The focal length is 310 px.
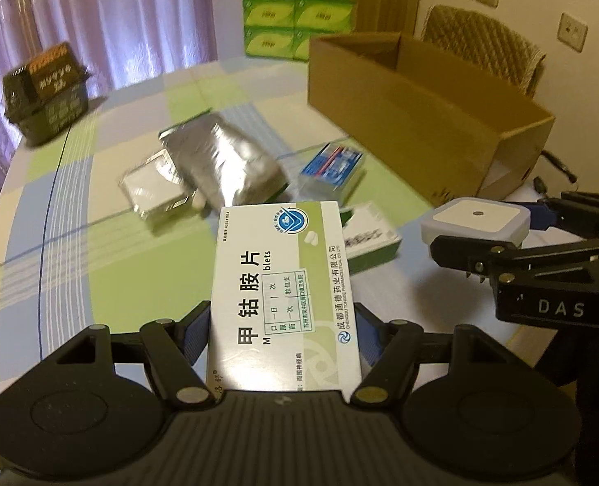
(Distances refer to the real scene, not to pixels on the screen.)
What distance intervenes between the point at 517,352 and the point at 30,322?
1.605 ft

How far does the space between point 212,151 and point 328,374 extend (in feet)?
0.87

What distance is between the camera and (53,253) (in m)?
0.28

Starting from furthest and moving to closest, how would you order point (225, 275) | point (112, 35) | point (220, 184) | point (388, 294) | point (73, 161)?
point (112, 35), point (73, 161), point (220, 184), point (388, 294), point (225, 275)

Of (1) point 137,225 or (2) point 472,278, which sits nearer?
(2) point 472,278

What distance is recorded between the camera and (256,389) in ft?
0.39

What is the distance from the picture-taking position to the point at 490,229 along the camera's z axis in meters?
0.14

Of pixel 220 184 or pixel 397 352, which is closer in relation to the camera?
pixel 397 352

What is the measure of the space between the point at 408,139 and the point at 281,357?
0.29 meters

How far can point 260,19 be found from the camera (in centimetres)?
57.0

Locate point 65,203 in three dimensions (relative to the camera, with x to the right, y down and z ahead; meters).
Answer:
(-0.319, -0.052, 0.325)

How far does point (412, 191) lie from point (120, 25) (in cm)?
146.6

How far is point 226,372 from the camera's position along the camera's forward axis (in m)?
0.12

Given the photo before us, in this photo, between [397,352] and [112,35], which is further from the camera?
[112,35]

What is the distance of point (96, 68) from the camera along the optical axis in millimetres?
1032

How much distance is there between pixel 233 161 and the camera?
302 millimetres

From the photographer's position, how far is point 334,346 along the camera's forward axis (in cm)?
12.8

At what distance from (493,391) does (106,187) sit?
1.429 ft

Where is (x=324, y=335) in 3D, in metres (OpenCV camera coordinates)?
(0.011, 0.041, 0.130)

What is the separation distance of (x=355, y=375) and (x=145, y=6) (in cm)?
157.3

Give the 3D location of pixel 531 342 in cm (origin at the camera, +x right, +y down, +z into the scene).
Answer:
(23.4, 10.2, 22.9)

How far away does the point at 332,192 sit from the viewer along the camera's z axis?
1.051 feet

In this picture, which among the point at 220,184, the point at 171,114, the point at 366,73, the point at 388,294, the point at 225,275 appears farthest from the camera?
the point at 171,114
